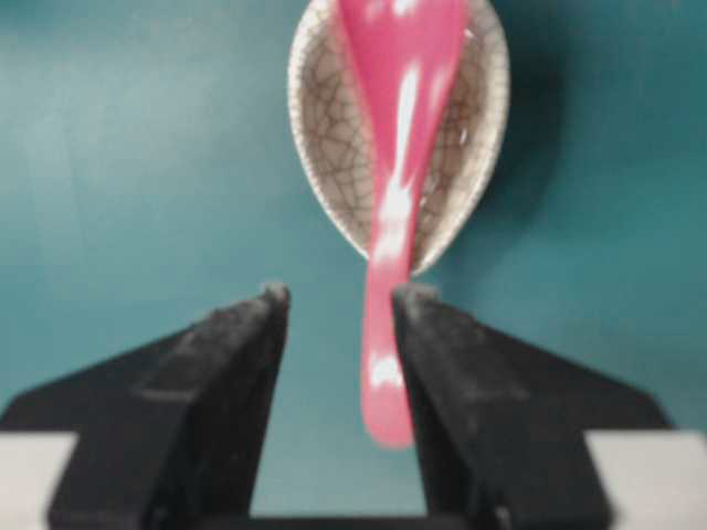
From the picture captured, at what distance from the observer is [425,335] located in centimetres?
12.1

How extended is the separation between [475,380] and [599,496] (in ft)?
0.079

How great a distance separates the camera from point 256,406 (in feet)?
0.422

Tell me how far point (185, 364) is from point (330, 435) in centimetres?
15.5

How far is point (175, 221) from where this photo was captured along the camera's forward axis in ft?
0.839

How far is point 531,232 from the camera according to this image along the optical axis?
0.742 feet

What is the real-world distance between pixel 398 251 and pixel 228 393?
0.113m

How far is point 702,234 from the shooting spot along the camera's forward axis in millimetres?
214

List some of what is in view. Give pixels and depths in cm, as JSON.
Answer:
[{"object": "spoon", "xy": [397, 133], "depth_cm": 21.1}, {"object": "dish", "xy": [322, 123], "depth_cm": 21.9}]

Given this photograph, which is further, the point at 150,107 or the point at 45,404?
the point at 150,107

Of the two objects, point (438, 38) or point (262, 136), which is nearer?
point (438, 38)

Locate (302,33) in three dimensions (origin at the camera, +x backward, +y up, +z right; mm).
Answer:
(-207, 70, -14)

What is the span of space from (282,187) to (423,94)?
0.063m

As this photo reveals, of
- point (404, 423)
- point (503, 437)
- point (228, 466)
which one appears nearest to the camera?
point (503, 437)

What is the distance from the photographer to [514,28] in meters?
0.221

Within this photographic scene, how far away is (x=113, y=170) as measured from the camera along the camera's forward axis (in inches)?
10.20

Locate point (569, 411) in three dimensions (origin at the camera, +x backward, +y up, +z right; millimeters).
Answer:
(-87, -16, 27)

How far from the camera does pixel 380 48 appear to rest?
8.15 inches
